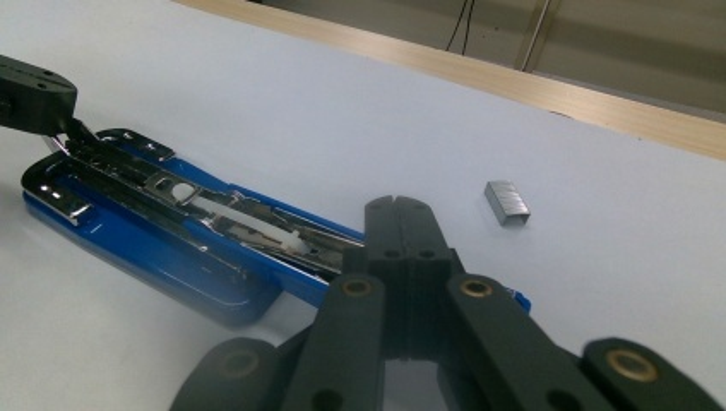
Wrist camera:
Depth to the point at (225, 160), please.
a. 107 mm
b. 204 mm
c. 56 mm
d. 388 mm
b
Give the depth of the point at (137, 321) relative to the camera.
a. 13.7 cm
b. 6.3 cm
a
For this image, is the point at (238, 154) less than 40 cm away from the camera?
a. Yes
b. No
a
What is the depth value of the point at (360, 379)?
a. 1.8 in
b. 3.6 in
a
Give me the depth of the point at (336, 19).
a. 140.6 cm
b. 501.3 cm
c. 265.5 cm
a
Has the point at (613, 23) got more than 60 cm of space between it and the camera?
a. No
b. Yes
b
